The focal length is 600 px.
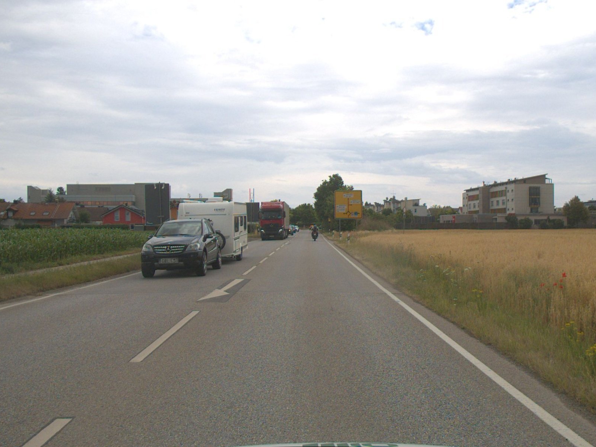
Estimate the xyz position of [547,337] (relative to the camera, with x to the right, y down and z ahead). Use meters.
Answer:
(3.13, 1.37, 7.46)

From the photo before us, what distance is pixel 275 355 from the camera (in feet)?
23.2

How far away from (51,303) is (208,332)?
5313mm

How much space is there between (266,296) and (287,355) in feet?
19.0

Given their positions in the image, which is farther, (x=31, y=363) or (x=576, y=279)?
(x=576, y=279)

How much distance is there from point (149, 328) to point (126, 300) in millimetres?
3833

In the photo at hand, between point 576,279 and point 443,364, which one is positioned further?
point 576,279

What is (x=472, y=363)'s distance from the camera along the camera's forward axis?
6.72 m

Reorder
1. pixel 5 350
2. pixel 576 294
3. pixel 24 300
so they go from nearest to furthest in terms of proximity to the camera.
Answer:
1. pixel 5 350
2. pixel 576 294
3. pixel 24 300

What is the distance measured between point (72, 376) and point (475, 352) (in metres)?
4.58

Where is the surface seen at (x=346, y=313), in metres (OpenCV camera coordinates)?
(0.83, 1.48, 10.30)

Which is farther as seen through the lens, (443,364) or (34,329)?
(34,329)

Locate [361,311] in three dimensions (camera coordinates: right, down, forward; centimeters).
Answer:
(113, 148, 1064)

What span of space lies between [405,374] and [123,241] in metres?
39.3

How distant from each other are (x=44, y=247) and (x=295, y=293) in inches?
852

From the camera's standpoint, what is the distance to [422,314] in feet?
33.9

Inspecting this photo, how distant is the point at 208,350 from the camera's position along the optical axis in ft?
23.9

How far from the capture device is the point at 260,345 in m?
7.63

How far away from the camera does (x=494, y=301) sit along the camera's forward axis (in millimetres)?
10476

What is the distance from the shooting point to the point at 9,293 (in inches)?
522

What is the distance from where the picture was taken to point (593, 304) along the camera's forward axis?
8090 mm

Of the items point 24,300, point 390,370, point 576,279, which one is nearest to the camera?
point 390,370

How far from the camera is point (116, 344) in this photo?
7.70 metres
